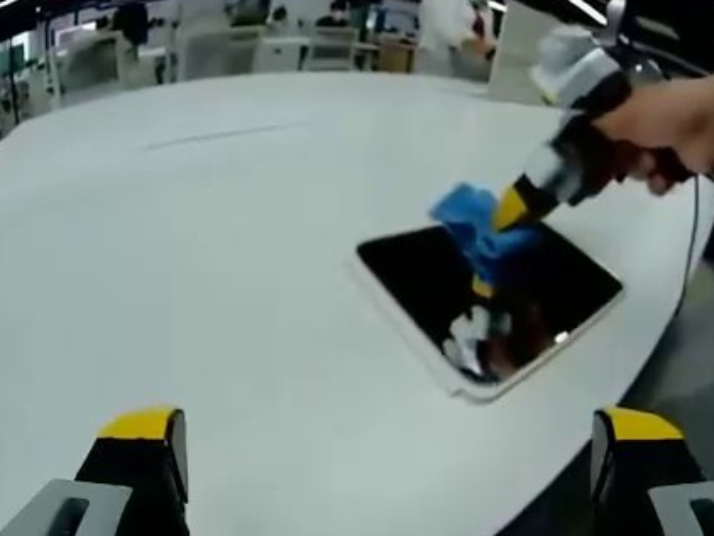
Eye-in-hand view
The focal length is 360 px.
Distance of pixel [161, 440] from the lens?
roughly 0.084 metres
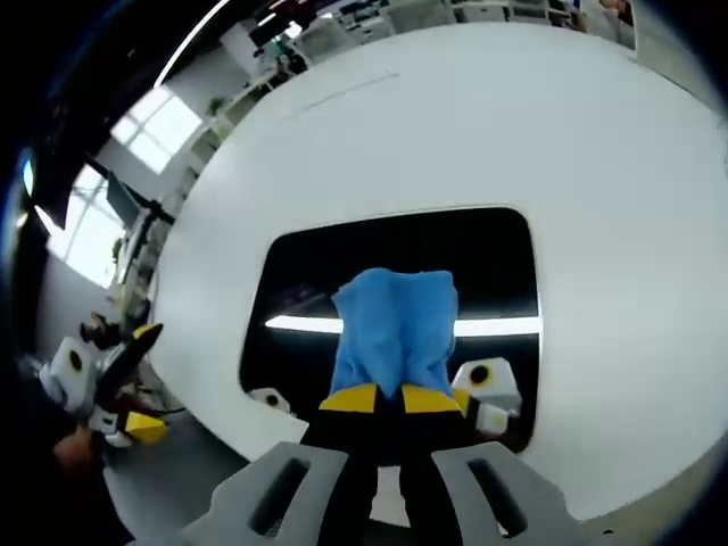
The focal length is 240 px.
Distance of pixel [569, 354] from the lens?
roughly 0.101 metres
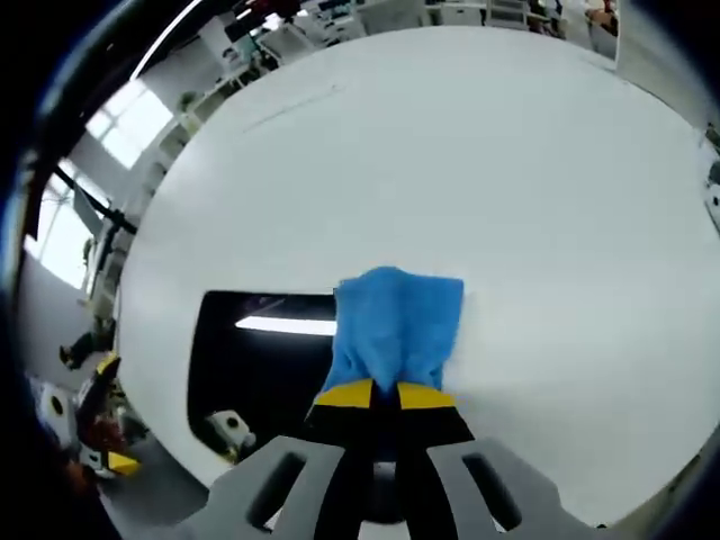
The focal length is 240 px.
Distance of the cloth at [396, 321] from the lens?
roughly 0.111 metres
